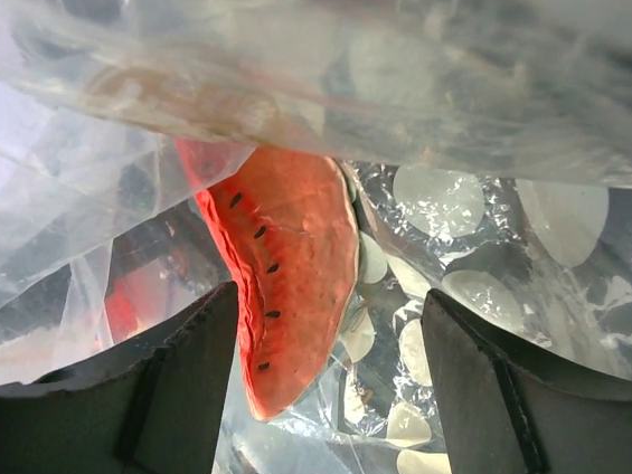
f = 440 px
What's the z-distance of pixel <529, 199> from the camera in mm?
134
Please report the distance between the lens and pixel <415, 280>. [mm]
196
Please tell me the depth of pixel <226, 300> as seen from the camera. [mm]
133
